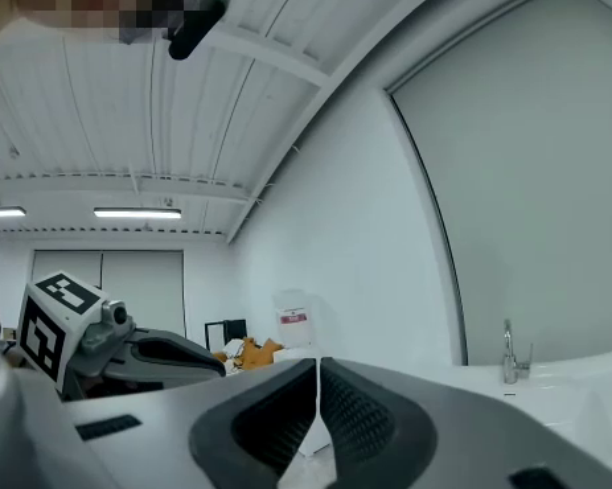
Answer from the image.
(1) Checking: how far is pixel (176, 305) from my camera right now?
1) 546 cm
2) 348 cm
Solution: 2
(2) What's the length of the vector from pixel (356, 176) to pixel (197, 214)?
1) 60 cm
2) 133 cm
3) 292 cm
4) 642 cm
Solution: 3
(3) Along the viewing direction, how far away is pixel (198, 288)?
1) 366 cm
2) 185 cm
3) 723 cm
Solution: 1
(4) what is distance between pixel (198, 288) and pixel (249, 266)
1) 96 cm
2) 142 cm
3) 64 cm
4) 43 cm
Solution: 2
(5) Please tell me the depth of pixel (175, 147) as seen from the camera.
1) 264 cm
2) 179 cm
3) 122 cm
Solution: 2
